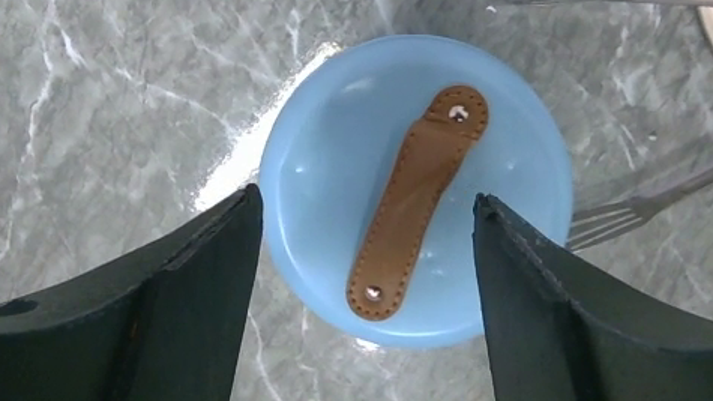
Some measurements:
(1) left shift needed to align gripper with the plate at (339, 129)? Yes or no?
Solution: Yes.
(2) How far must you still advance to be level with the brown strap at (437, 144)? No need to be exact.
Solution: Close to 0.03 meters.
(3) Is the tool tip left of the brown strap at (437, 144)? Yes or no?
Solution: Yes.
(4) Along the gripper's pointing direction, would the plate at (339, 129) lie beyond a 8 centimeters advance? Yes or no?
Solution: No.
